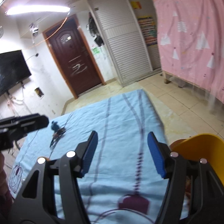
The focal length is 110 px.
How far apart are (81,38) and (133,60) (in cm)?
140.4

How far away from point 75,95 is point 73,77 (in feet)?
1.579

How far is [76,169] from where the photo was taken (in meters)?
0.067

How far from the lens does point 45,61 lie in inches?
79.07

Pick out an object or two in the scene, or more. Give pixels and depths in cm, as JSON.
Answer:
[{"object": "brown door", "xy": [74, 57], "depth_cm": 223.8}, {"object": "blue tablecloth", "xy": [121, 112], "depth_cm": 27.1}]

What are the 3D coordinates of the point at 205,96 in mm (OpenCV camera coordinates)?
(1063, -169, 849)

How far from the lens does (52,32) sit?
1.701 metres

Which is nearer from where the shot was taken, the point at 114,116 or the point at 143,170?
the point at 143,170

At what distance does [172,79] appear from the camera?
4.700 feet

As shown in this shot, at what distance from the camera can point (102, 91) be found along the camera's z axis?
7.901 feet

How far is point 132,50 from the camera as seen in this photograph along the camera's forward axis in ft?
5.822

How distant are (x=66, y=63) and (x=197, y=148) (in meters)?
2.785

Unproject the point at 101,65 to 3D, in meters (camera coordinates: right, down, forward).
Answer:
(-0.275, -1.127, 2.402)

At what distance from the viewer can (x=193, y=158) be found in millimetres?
270

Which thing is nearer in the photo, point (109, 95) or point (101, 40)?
point (101, 40)

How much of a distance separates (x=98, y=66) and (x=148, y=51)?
47.80 inches

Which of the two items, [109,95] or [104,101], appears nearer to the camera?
[104,101]

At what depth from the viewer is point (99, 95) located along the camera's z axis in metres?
2.301
